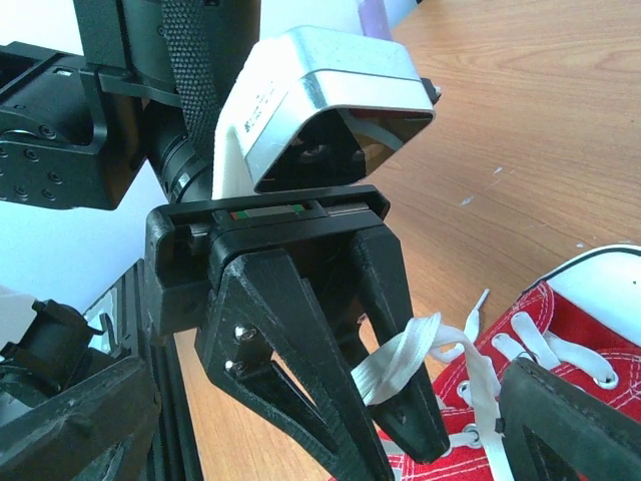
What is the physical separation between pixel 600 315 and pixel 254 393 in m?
0.167

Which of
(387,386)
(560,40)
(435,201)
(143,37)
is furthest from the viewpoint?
(560,40)

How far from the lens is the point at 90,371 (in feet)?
1.370

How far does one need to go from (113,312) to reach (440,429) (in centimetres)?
63.4

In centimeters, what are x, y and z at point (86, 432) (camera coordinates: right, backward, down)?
(-4.1, -6.7, 3.3)

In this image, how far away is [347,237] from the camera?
14.8cm

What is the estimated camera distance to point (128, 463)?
0.081 metres

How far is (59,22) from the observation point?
1.762 ft

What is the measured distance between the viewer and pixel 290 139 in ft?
0.335

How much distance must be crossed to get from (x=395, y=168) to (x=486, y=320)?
214 mm

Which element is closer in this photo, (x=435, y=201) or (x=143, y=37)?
(x=143, y=37)

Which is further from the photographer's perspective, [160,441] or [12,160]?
[160,441]

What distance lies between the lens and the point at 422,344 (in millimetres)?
122

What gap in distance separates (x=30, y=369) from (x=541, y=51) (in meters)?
0.594

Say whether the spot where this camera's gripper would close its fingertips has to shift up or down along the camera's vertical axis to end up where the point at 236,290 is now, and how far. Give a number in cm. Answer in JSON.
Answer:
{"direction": "up", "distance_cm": 1.9}

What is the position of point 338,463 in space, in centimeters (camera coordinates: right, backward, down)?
(0.5, -11.8, 6.8)

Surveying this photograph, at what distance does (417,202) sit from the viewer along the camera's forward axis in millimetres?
375

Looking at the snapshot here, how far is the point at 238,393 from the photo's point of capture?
0.144 m

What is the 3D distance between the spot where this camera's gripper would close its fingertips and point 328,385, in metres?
0.019

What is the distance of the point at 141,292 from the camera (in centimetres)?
61.5

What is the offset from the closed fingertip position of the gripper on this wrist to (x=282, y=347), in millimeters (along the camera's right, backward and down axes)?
(-12, -21, -2)

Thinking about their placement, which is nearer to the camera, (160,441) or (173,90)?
(173,90)

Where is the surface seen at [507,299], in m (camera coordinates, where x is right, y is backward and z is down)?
(0.126, -0.265, 0.040)

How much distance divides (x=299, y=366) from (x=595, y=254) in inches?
6.95

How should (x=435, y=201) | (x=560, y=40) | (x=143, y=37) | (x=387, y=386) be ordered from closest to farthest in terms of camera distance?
1. (x=387, y=386)
2. (x=143, y=37)
3. (x=435, y=201)
4. (x=560, y=40)

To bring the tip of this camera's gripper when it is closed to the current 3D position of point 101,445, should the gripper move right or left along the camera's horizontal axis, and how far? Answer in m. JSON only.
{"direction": "left", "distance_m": 0.042}

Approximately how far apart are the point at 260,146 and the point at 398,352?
0.075 metres
